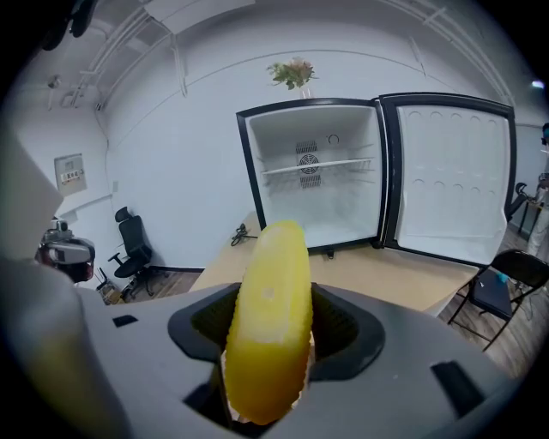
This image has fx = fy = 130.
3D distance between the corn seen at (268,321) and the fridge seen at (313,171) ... 547 millimeters.
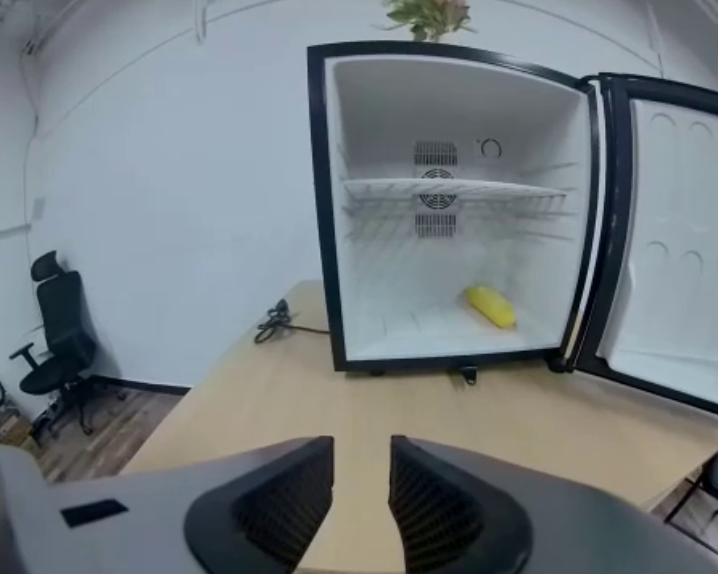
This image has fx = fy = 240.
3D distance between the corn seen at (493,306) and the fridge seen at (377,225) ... 278 millimeters.
